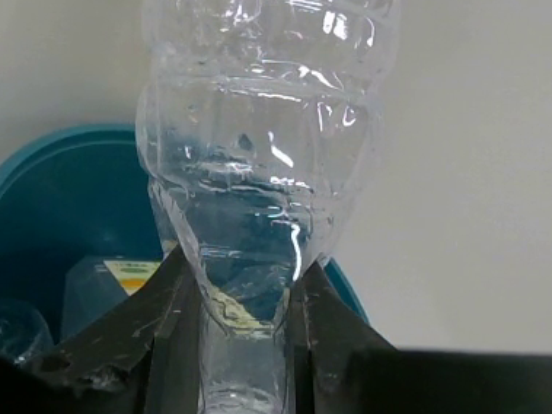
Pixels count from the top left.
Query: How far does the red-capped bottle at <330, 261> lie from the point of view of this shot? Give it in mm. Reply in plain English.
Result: I'd need a view that shows the red-capped bottle, and this one doesn't.
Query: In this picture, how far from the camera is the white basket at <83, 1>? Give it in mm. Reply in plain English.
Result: I don't see any white basket in this image.
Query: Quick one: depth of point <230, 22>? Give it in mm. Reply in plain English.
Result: I'd say 183 millimeters.
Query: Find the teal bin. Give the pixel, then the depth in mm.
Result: <2, 223>, 271 millimeters
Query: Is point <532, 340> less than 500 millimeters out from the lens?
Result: no
